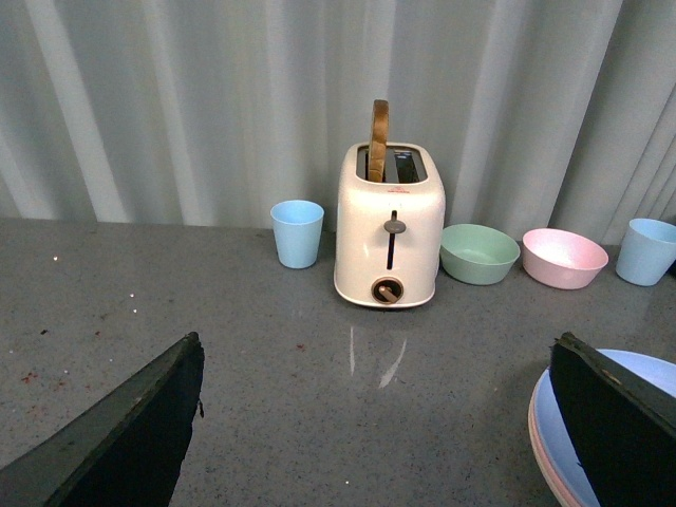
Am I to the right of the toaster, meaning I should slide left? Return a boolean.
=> False
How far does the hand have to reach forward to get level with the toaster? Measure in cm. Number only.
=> 35.9
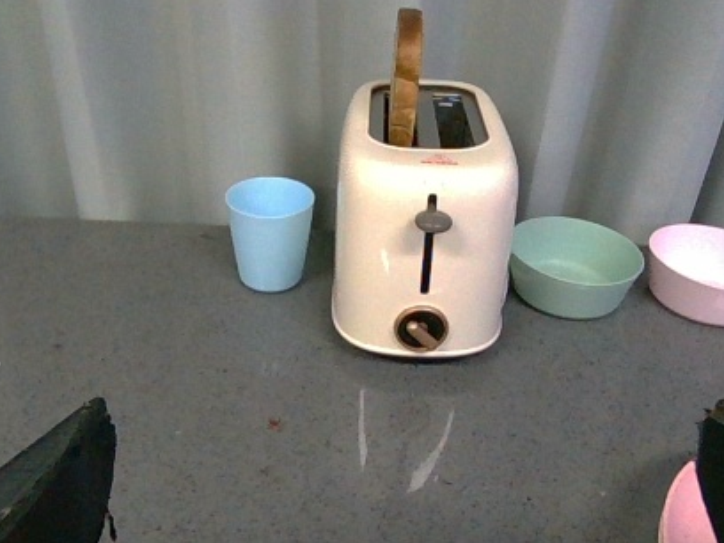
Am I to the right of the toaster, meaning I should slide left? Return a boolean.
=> False
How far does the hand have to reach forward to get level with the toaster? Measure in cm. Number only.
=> 35.1
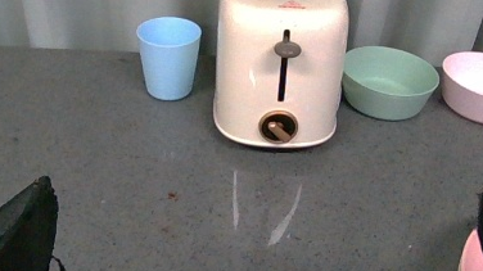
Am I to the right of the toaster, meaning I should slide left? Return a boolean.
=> False
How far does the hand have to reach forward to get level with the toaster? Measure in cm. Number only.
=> 35.9
